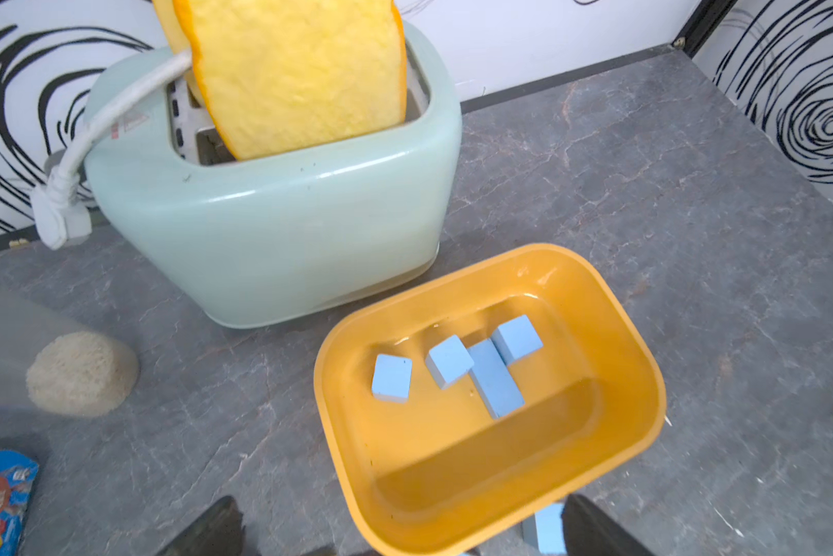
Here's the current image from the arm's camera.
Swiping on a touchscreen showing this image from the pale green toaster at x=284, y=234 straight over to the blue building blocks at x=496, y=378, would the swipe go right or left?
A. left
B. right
B
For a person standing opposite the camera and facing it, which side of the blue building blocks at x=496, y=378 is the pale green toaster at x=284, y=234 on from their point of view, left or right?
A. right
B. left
A
